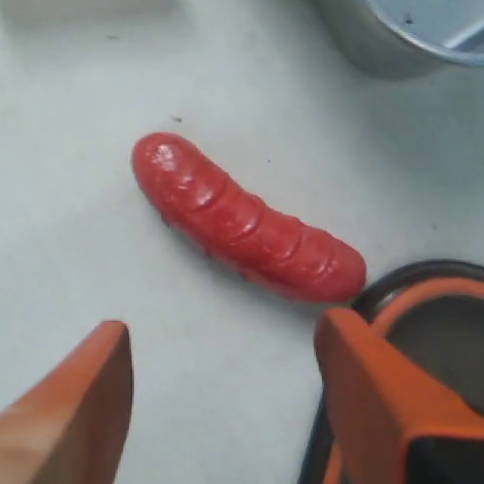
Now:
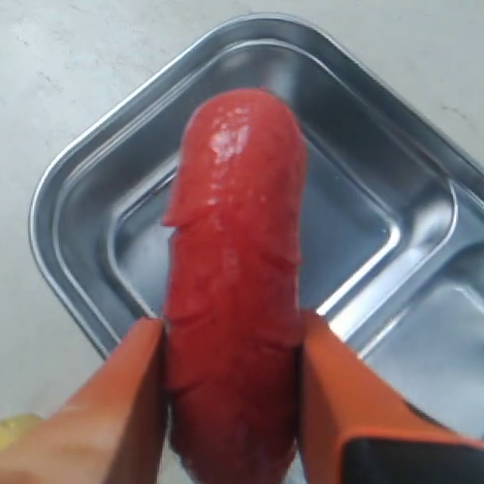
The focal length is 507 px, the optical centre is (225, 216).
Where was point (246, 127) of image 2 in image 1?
moved
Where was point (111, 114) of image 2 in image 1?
out of view
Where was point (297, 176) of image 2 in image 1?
moved
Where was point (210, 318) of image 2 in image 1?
moved
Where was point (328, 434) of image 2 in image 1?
on the gripper
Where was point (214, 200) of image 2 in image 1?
moved
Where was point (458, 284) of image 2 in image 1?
out of view
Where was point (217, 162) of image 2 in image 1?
moved
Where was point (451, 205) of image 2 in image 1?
out of view
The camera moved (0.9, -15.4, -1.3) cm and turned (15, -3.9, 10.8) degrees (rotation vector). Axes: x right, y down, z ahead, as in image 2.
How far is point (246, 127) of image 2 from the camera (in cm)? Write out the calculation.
Match in image 1: it moved, so can't triangulate
Estimated depth ≈ 10.4 cm
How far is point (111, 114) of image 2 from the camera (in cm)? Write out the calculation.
Match in image 1: out of view, so can't triangulate
Estimated depth ≈ 20.6 cm
